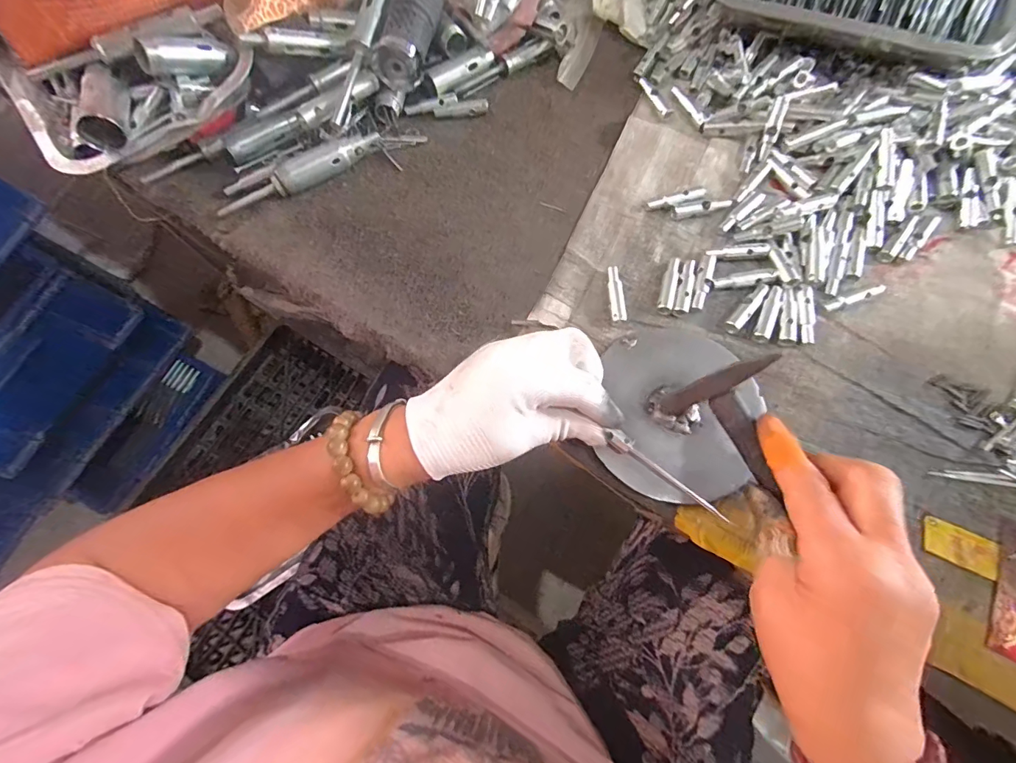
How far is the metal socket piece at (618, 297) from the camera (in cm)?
35.3
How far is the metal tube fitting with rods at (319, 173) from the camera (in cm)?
39.3
